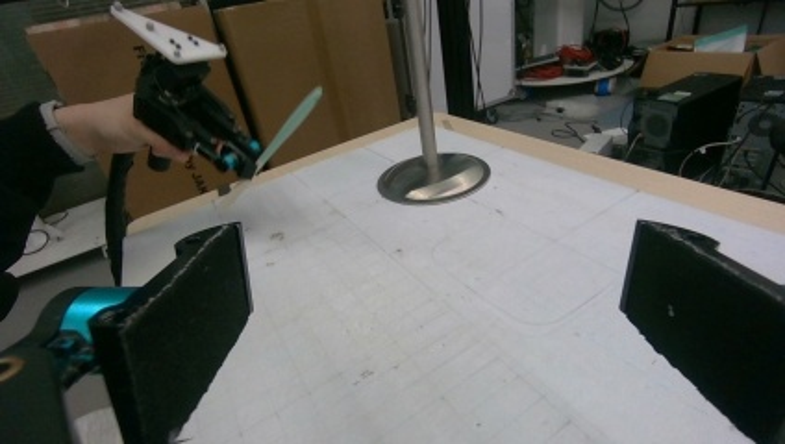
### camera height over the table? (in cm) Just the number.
22.6

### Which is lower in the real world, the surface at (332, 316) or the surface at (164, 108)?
surface at (332, 316)

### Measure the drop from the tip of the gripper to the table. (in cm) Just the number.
16.3

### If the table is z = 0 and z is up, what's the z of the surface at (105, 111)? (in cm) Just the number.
16.8

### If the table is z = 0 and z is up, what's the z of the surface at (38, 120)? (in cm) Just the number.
17.3

